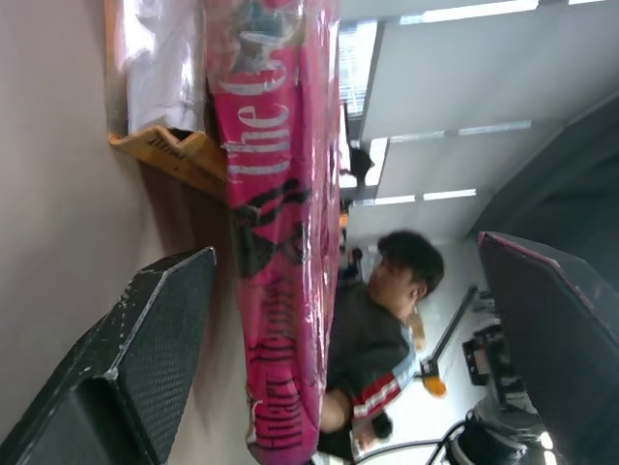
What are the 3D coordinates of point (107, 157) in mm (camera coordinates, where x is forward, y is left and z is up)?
(98, 52, 20)

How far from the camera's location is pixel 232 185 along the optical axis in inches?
3.71

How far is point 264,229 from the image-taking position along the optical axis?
9.3 cm

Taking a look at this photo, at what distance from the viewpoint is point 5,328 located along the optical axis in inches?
2.82

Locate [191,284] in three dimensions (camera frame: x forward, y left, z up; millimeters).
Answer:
(85, 26, -11)

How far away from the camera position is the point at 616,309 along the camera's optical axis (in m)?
0.061

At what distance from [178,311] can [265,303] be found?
1.09 inches

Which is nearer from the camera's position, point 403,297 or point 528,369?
point 528,369

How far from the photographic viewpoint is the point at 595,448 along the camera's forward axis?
2.50 inches

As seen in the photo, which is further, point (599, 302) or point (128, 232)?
point (128, 232)

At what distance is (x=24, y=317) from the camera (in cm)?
7.5

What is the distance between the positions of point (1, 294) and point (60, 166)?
3.0 cm

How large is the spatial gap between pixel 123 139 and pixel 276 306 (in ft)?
0.189

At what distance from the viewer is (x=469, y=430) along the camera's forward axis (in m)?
0.338

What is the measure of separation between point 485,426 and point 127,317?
1.139ft

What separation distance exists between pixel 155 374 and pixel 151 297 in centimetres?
1.5

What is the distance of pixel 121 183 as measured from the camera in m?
0.102

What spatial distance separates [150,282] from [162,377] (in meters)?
0.018

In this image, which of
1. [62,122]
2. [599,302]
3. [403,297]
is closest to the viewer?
[599,302]

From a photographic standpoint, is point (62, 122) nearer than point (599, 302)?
No

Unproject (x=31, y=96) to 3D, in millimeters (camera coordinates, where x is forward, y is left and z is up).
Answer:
(79, 58, 29)

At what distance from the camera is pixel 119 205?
10.2cm

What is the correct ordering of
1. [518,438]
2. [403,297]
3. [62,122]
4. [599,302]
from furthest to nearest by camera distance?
[403,297], [518,438], [62,122], [599,302]
